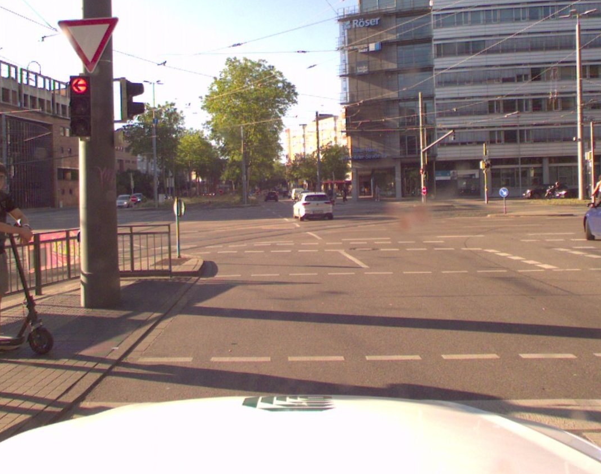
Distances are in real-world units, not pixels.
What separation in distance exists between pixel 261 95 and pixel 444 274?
59649 mm

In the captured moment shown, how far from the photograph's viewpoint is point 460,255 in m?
12.7

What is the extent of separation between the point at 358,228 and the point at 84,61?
15.1 meters

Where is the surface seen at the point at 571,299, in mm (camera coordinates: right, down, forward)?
(3626, 811, 7610)

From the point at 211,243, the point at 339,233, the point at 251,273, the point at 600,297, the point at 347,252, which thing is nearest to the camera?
the point at 600,297

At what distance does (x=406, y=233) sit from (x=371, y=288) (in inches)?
408

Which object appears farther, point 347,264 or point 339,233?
point 339,233

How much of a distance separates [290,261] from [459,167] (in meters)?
53.8

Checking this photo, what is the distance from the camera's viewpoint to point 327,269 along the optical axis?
10719 millimetres

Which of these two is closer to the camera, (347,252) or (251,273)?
(251,273)

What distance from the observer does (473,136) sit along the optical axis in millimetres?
59375

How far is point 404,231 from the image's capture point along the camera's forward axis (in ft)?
62.8

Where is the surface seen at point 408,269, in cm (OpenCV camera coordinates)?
(205, 59, 1068)

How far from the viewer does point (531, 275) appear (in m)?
9.81

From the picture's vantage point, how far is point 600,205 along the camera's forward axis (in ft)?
49.3

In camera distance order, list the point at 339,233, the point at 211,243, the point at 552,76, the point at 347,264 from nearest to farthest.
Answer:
the point at 347,264 → the point at 211,243 → the point at 339,233 → the point at 552,76

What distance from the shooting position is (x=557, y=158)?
5998 centimetres

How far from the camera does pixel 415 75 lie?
61281mm

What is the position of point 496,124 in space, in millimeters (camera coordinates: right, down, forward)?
(20944, -12056, 58865)

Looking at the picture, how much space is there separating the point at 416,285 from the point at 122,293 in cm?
453

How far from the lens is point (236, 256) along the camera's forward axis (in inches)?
518

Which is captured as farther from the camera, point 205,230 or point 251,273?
point 205,230

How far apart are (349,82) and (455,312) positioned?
59.9m
